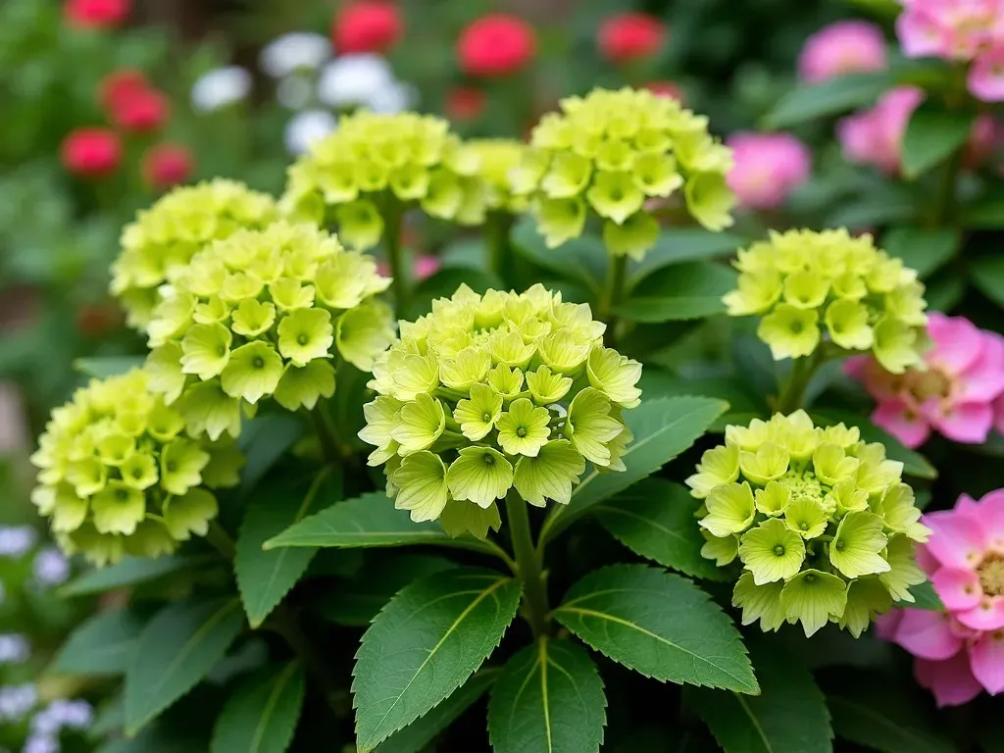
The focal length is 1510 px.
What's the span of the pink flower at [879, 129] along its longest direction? 7 cm
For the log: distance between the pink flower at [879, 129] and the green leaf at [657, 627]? 51 cm
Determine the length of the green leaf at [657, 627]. 10 cm
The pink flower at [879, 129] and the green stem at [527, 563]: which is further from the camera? the pink flower
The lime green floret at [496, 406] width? 13 cm
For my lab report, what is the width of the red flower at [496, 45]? 8 cm
